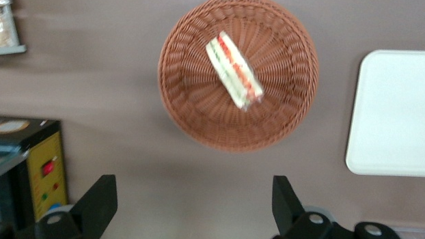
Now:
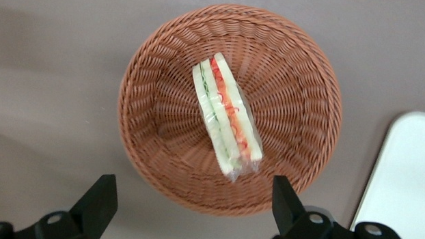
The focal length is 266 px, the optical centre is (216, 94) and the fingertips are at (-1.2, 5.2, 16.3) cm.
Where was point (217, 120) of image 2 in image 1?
[228, 75]
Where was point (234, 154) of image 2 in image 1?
[243, 94]
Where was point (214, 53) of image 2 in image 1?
[219, 33]
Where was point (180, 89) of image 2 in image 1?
[199, 64]
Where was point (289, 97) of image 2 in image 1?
[279, 55]
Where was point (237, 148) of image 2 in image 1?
[244, 89]
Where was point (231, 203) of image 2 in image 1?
[250, 141]
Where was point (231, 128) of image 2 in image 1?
[238, 78]
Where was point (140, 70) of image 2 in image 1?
[169, 54]
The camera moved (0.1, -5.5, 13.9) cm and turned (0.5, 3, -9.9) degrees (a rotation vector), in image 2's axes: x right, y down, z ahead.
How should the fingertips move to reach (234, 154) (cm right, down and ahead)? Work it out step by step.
Match in image 1: (243, 94)
Lens distortion: small
Corrected for the turn = (243, 94) rotated by (-0.5, -3, 9.9) degrees = (228, 100)
Shift in y = 100 − 154 = -54 px
Pixels from centre = 100 − 94 = 6 px
Depth = (focal length × move down − pixels from centre × move ahead) / shift = (266 × (-5.5) − 6 × 13.9) / (-54) = (-1463 − 83.4) / (-54) = -1546.4 / (-54) = 28.6 cm
Right of the camera = (x − centre x) × depth / focal length = (234 − 216) × 28.6 / 266 = 1.9 cm
Down from the camera = (y − centre y) × depth / focal length = (154 − 94) × 28.6 / 266 = 6.5 cm
Offset = (right, down, depth) − fingertips = (1.9, 6.5, 28.6) − (-1.2, 5.2, 16.3) = (3.1, 1.3, 12.3) cm
If I closed now, would that point be between the fingertips? no
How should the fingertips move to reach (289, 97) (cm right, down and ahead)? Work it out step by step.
Match in image 1: (279, 55)
Lens distortion: small
Corrected for the turn = (279, 55) rotated by (-0.5, -3, 9.9) degrees = (270, 68)
Shift in y = 68 − 97 = -29 px
Pixels from centre = 68 − 94 = -26 px
Depth = (focal length × move down − pixels from centre × move ahead) / shift = (266 × (-5.5) − (-26) × 13.9) / (-29) = (-1463 − (-361.4)) / (-29) = -1101.6 / (-29) = 38.0 cm
Right of the camera = (x − centre x) × depth / focal length = (289 − 216) × 38.0 / 266 = 10.4 cm
Down from the camera = (y − centre y) × depth / focal length = (97 − 94) × 38.0 / 266 = 0.4 cm
Offset = (right, down, depth) − fingertips = (10.4, 0.4, 38.0) − (-1.2, 5.2, 16.3) = (11.6, -4.8, 21.7) cm
If I closed now, would that point be between the fingertips? no
